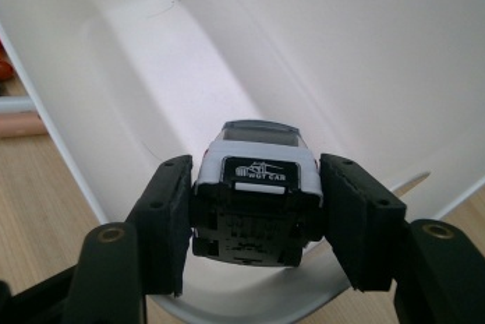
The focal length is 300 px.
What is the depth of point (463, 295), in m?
0.050
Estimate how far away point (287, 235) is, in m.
0.091
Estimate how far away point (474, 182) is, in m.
0.108
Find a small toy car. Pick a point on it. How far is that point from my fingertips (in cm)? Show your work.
Where the fingertips would meet: at (254, 174), depth ≈ 11.2 cm
Small toy car: at (257, 215), depth ≈ 8.9 cm
Forward = object depth − fingertip depth = 8.9 − 11.2 = -2.3 cm
Right of the fingertips ≈ -0.1 cm
Down from the fingertips ≈ 1.1 cm
Distance = √(forward² + right² + down²) = √((-2.3)² + (-0.1)² + 1.1²) = 2.6 cm
